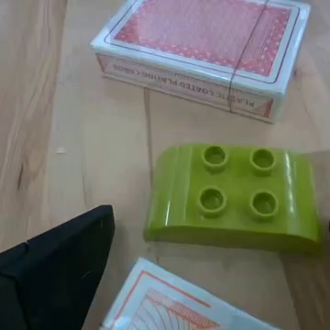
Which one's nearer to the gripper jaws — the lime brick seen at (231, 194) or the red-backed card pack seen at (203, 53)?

lime brick

